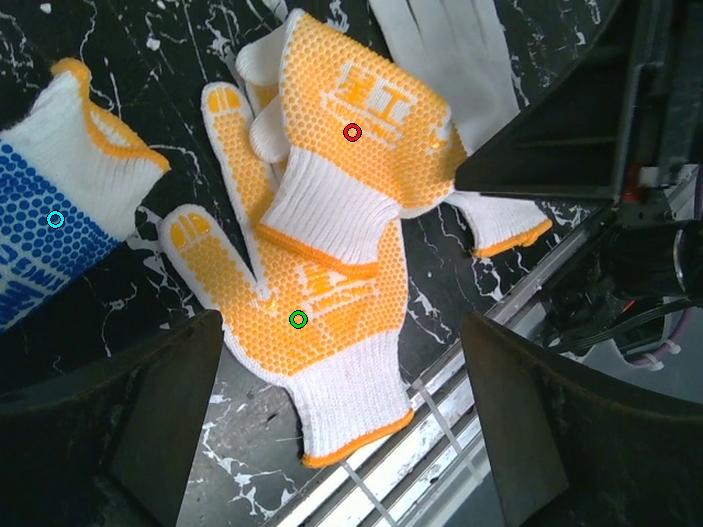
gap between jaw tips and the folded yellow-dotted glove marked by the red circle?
139 mm

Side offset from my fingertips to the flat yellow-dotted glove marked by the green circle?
26 mm to the left

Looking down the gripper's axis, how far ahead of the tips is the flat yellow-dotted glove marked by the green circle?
57 mm

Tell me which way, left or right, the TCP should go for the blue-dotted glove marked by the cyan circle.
left

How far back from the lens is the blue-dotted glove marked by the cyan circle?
169 mm

